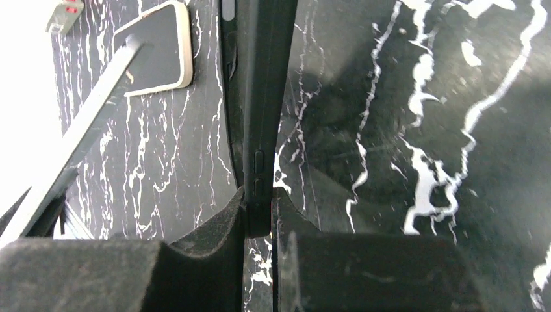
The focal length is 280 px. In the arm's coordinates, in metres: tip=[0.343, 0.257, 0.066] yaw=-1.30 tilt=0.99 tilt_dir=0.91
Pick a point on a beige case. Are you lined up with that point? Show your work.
Beige case: pixel (182, 17)
Going straight down, the gripper lands at: (312, 178)
Offset right in the picture ≈ -0.130 m
Offset up in the picture ≈ 0.127 m
Picture right, in the arm's axes = (cos(yaw), sin(yaw)) = (cos(-1.30), sin(-1.30)) = (0.267, -0.964)
Picture up, in the arm's axes = (-sin(yaw), cos(yaw)) = (0.964, 0.267)
Move = offset right * picture right + offset up * picture up = -0.130 * (0.267, -0.964) + 0.127 * (0.964, 0.267) = (0.088, 0.159) m
Target = tip + move = (0.343, 0.257) + (0.088, 0.159) = (0.431, 0.416) m
Distance to move = sqrt(0.088^2 + 0.159^2) = 0.182 m
Lined up (within 0.02 m)? 0.182 >= 0.02, so no
